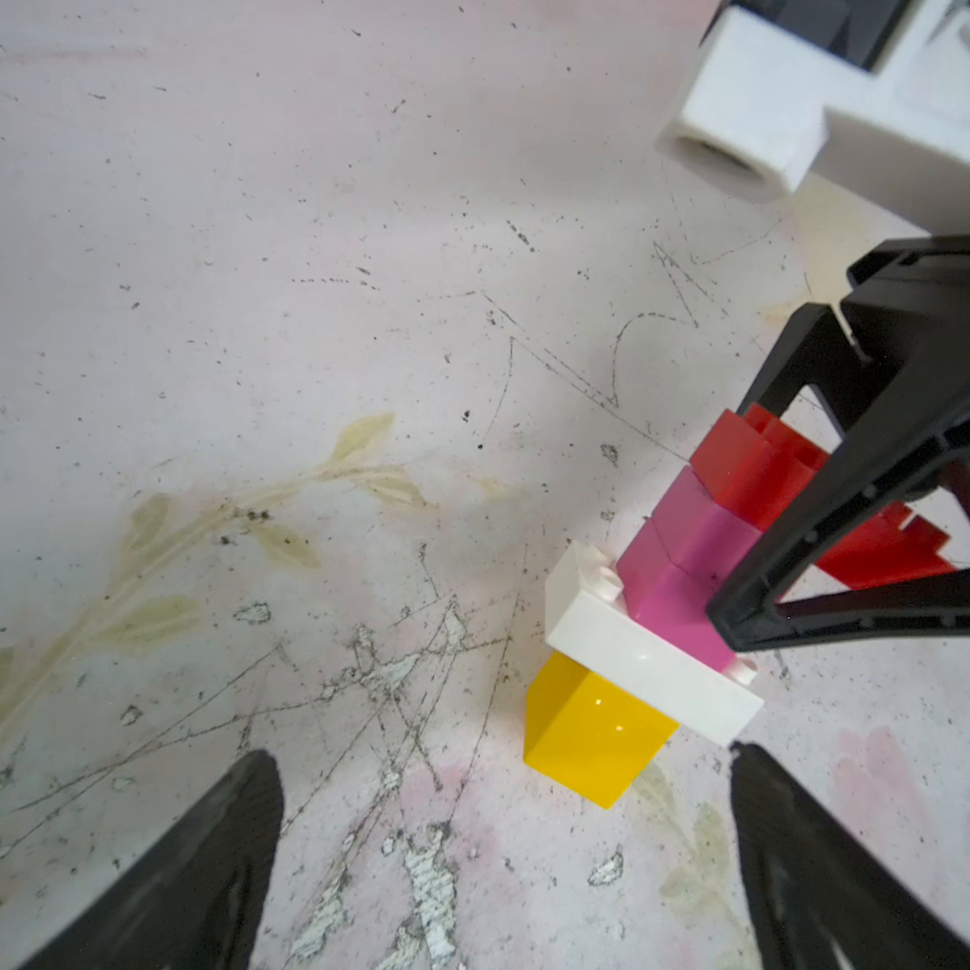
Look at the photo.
(1) Along the line the hand is pointing, how far ahead of the fingertips does the yellow brick at (593, 732) lie? Tell me briefly.
Solution: Close to 2 inches.
(2) How far must the arm move sideways so the gripper is aligned with the yellow brick at (593, 732)? Tell me briefly.
Solution: 1 inch to the right, roughly.
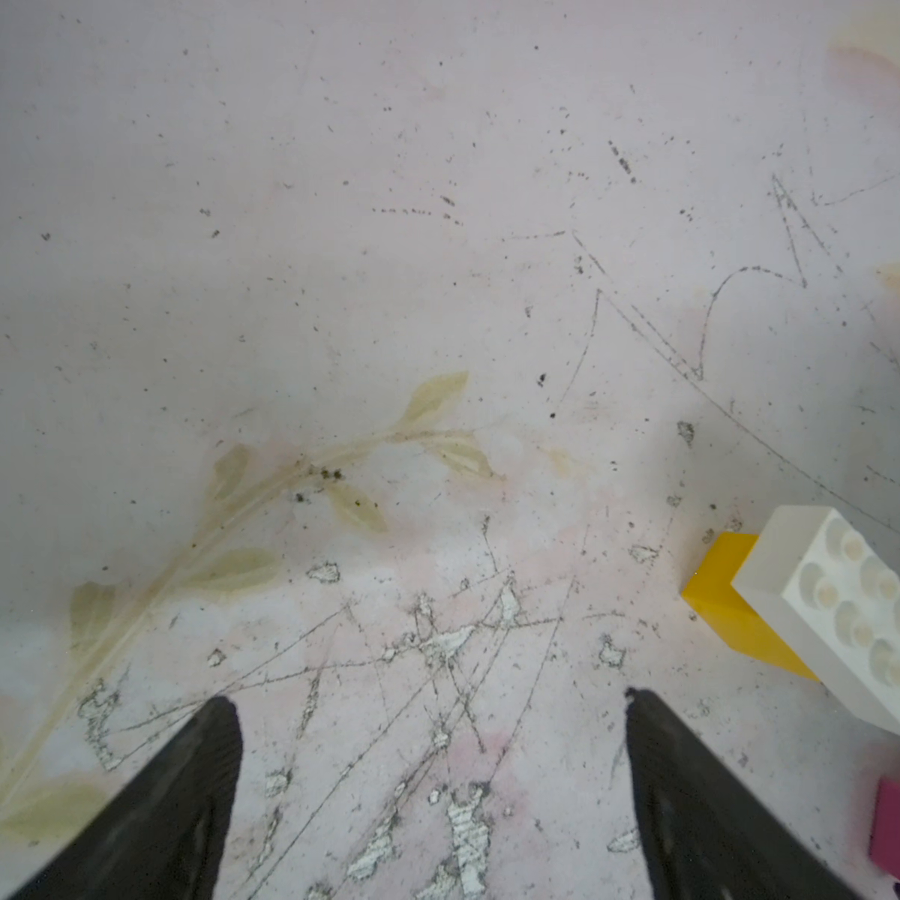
(3) Along the line the hand is pointing, how far ahead of the fingertips does the white brick at (814, 579) lie? Tell me briefly.
Solution: Close to 2 inches.
(4) How far must the arm move sideways so the gripper is aligned with the white brick at (814, 579)? Tell me briefly.
Solution: 4 inches to the right, roughly.
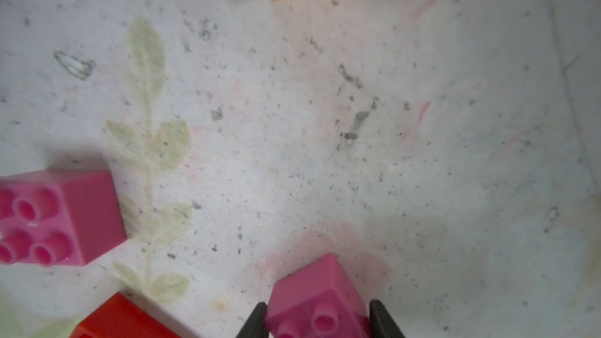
(5) How far must the arm move sideways so the gripper is aligned with the pink square brick at (60, 217)? Tell me briefly.
Solution: 4 inches to the left, roughly.
